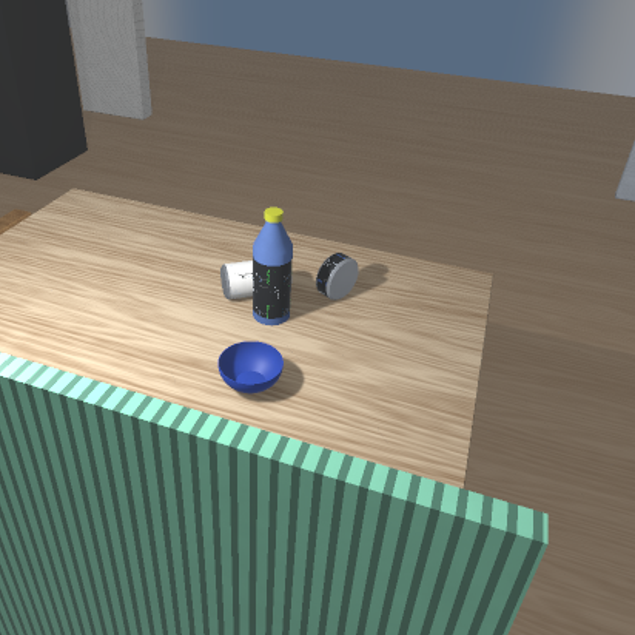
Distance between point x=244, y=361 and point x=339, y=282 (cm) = 25 centimetres
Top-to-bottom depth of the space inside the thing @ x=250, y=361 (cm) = 4 centimetres
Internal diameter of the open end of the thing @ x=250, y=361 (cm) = 10 centimetres
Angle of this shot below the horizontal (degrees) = 37°
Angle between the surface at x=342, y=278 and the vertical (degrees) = 1°
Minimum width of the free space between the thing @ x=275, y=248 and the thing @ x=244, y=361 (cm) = 10 centimetres
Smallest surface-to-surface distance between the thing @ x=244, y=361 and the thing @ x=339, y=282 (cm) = 19 centimetres
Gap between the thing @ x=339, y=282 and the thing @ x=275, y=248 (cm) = 6 centimetres
